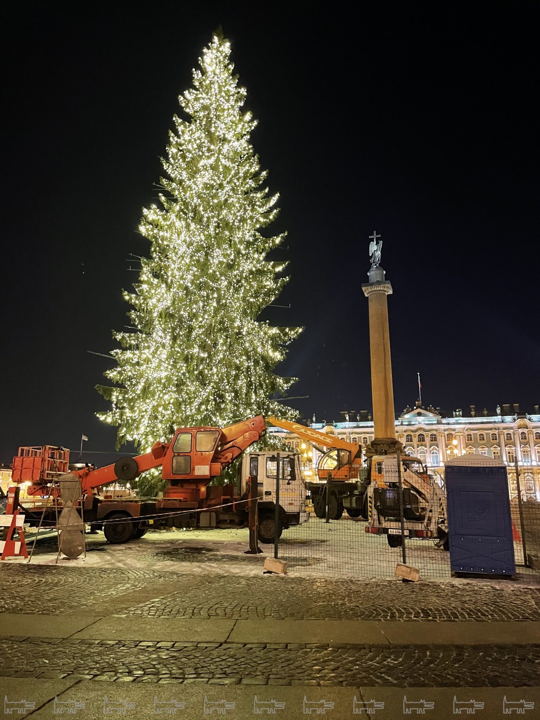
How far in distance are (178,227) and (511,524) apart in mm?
18880

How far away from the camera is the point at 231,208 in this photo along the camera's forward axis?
81.3ft

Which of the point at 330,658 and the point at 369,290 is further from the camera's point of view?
the point at 369,290

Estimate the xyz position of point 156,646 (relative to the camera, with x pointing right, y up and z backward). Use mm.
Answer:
(-1298, -3287, -5855)

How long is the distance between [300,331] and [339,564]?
1471cm

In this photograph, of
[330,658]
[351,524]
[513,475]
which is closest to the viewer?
[330,658]

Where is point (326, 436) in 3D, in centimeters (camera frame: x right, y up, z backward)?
(302, -409, -2739)

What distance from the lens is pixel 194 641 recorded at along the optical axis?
6.05 m

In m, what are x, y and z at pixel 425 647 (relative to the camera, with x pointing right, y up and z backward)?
(1.81, -3.34, -5.92)

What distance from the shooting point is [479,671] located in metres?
5.13

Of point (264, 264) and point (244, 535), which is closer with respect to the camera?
point (244, 535)

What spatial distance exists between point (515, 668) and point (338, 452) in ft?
73.1

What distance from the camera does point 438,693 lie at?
4527mm

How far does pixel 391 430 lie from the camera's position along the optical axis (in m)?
35.6

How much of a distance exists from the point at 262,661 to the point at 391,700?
1552mm

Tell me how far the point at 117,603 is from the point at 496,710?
5775 mm

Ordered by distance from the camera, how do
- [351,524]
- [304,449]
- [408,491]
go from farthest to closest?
[304,449] > [351,524] > [408,491]

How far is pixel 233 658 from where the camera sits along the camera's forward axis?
5.49 meters

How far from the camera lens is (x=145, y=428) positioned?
21594 millimetres

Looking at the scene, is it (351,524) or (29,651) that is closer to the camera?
(29,651)

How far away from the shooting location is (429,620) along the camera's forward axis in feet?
23.5

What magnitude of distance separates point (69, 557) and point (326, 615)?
26.2 ft

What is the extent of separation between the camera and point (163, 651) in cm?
570
